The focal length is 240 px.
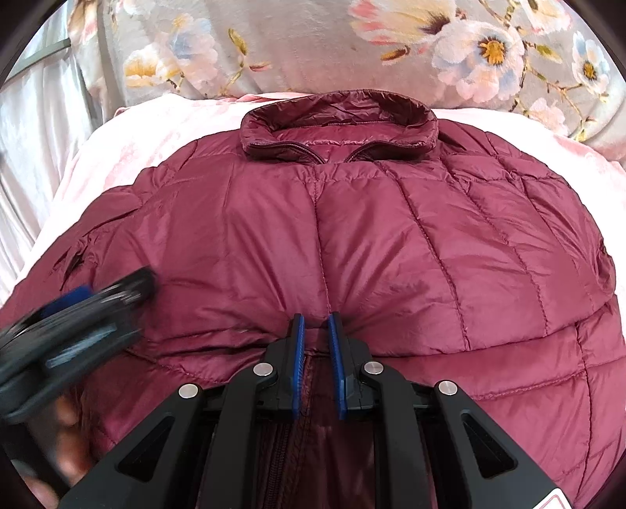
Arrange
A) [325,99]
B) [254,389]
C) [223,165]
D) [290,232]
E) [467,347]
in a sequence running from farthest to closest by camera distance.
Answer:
[325,99] > [223,165] > [290,232] > [467,347] > [254,389]

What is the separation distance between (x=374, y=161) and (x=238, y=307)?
15.7cm

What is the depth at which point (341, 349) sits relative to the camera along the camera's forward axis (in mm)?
86

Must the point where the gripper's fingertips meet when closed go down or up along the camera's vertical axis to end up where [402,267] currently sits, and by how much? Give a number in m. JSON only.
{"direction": "up", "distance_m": 0.034}

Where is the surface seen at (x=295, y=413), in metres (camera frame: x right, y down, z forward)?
(-0.006, 0.046, 0.063)

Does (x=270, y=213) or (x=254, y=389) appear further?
(x=270, y=213)

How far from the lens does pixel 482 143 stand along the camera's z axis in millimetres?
196

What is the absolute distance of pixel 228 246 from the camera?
13.9 centimetres

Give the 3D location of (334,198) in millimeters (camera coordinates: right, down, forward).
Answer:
(13, -43, 160)

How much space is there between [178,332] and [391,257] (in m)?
0.116

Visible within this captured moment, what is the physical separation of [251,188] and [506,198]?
7.76 inches

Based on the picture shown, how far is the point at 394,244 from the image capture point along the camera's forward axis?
0.127 m

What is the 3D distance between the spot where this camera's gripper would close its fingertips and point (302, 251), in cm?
4.3

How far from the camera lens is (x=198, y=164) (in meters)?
0.236

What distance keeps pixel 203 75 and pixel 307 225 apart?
0.515 meters

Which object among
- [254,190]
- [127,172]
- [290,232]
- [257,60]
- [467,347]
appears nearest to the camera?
[467,347]

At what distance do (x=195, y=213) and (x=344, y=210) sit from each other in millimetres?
113

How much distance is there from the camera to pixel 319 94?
25.3 centimetres

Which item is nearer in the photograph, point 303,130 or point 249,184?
point 249,184

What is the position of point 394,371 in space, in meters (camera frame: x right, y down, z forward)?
(0.027, 0.036, 0.072)

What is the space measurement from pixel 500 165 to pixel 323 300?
0.202m

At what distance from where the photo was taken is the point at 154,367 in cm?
9.5

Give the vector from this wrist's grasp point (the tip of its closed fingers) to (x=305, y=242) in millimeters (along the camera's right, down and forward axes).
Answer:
(-6, -48, 8)

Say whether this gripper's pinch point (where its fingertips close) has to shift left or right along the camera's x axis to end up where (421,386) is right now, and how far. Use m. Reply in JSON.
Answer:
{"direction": "right", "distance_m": 0.035}

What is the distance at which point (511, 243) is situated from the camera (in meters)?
0.113

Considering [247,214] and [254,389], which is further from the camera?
[247,214]

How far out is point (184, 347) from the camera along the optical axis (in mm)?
100
